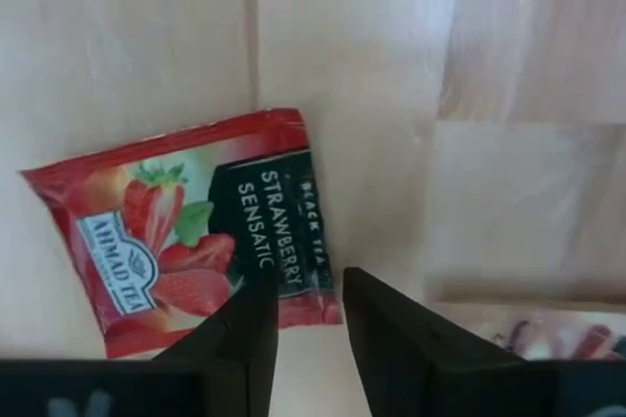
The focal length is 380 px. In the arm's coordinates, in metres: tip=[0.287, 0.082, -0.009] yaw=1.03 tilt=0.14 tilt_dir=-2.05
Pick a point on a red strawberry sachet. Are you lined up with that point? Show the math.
Red strawberry sachet: at (196, 224)
Spot straight below the gripper: (312, 277)
Gap right in the picture ≈ -0.034 m
Gap up in the picture ≈ 0.016 m
Picture right, in the arm's axes = (cos(yaw), sin(yaw)) = (cos(1.03), sin(1.03)) = (0.515, 0.857)
Picture up, in the arm's axes = (-sin(yaw), cos(yaw)) = (-0.857, 0.515)
Move = gap right * picture right + gap up * picture up = -0.034 * (0.515, 0.857) + 0.016 * (-0.857, 0.515) = (-0.031, -0.021) m
Goal = tip + move = (0.287, 0.082) + (-0.031, -0.021) = (0.256, 0.061) m
Distance to move = sqrt((-0.031)^2 + (-0.021)^2) = 0.037 m
Lined up (within 0.02 m)? 0.037 >= 0.02, so no
